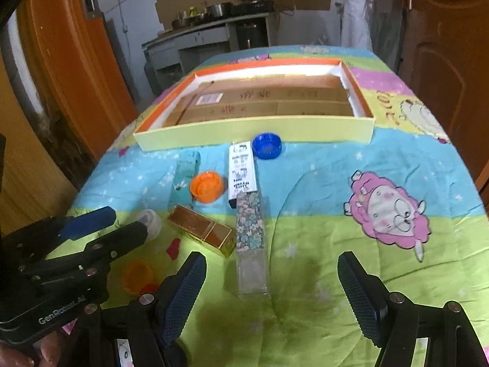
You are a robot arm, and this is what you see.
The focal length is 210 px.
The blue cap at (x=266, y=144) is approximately 3 cm in width.
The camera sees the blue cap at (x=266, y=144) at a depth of 22 cm.
